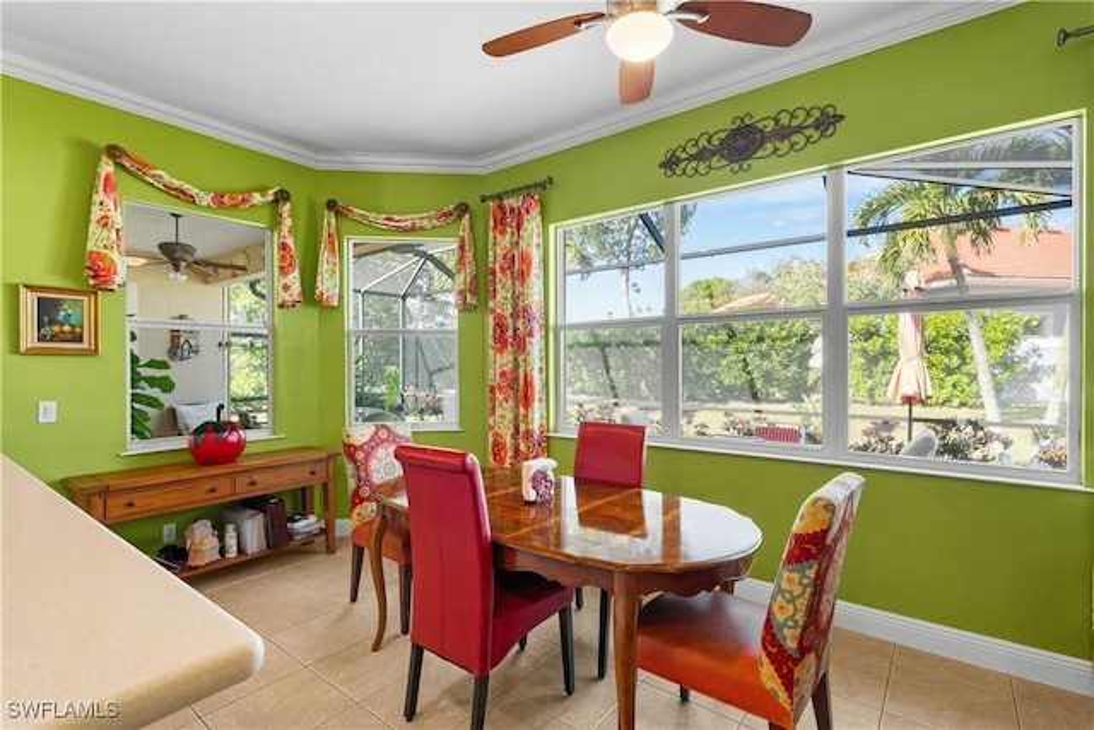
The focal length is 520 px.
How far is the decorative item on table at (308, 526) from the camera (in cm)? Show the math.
Opposite edges: (287, 526), (324, 526)
Physical span ≈ 25.2 cm
Span in pixels = 324 - 287 = 37 px
Distance from the camera = focal length × physical span / span in pixels = 520 × 25.2 / 37 = 354.2 cm
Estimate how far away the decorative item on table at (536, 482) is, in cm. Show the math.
Opposite edges: (538, 457), (538, 502)
Physical span ≈ 18.8 cm
Span in pixels = 502 - 457 = 45 px
Distance from the camera = focal length × physical span / span in pixels = 520 × 18.8 / 45 = 217.2 cm
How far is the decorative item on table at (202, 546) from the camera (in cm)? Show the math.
Opposite edges: (202, 519), (202, 566)
Physical span ≈ 28.3 cm
Span in pixels = 566 - 519 = 47 px
Distance from the camera = focal length × physical span / span in pixels = 520 × 28.3 / 47 = 313.1 cm
